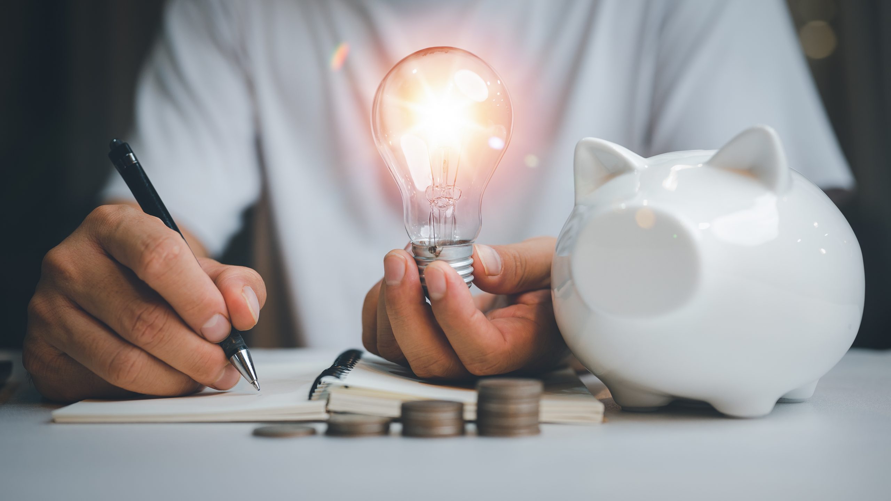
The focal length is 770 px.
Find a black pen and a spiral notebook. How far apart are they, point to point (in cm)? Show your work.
Black pen: pixel (162, 214), depth ≈ 37.0 cm
Spiral notebook: pixel (324, 394), depth ≈ 32.9 cm
Difference in the image plane ≈ 11.6 cm
Depth difference = 37.0 - 32.9 = 4.1 cm
Straight-line distance = sqrt(difference in the image plane^2 + depth difference^2) = sqrt(11.6^2 + 4.1^2) = 12.3 cm
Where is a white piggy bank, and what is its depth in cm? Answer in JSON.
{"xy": [704, 276], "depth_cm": 27.9}
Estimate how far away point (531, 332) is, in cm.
34.7
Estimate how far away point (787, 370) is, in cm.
29.7
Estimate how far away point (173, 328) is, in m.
0.329
